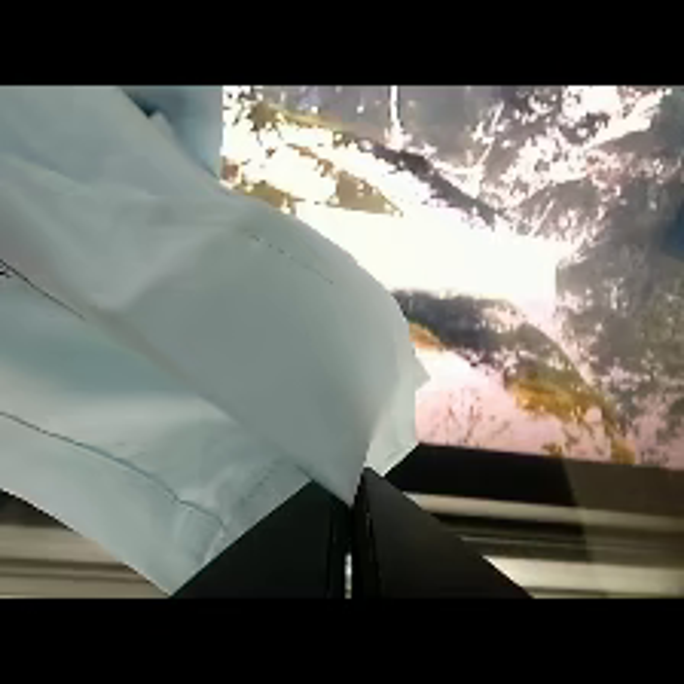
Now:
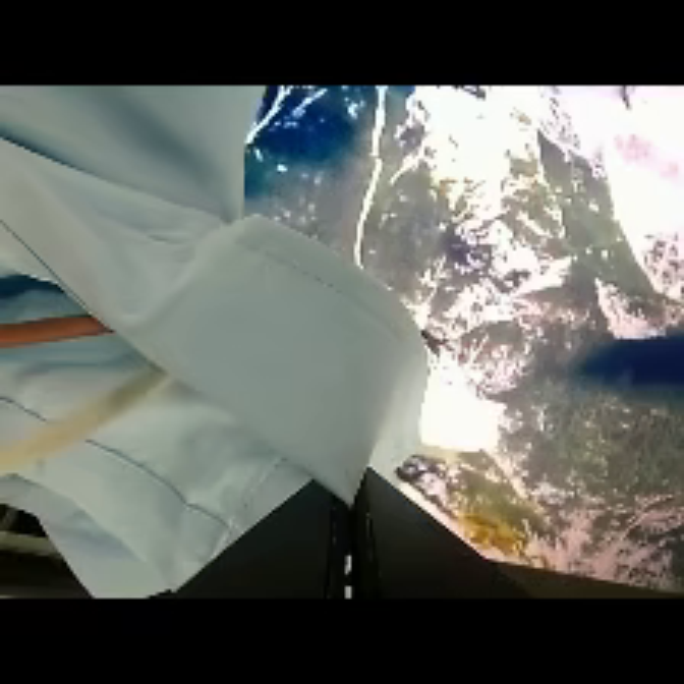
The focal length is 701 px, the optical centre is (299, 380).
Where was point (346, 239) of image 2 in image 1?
[379, 92]
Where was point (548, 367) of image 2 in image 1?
[625, 234]
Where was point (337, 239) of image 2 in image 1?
[368, 92]
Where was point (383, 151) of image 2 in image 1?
out of view
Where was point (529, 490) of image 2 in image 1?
[598, 376]
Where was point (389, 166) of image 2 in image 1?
out of view
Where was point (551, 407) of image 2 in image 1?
[626, 281]
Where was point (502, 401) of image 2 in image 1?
[569, 277]
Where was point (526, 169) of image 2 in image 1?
out of view
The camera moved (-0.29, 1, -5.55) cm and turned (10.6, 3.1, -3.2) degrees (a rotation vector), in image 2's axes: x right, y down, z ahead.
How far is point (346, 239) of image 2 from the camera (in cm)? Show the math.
Same point in image 1: (379, 92)
Lens distortion: small
With the camera's turn undone = (379, 92) rotated by (-10.6, -3.1, 3.2) degrees = (349, 239)
Disparity in x = 349 - 346 = 3 px, too small to triangulate
Estimated depth ≈ 39.4 cm
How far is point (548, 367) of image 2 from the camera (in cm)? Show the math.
Same point in image 1: (625, 234)
Lens distortion: small
With the camera's turn undone = (625, 234) rotated by (-10.6, -3.1, 3.2) degrees = (578, 384)
Disparity in x = 578 - 548 = 30 px
Pixels from centre = 578 - 299 = 279 px
Depth = (focal length * move right - pixels from centre * move ahead) / disparity = (701 * (-0.29) - 279 * (-5.55)) / 30 = (-203.29 - (-1548.45)) / 30 = 1345.16 / 30 = 44.8 cm
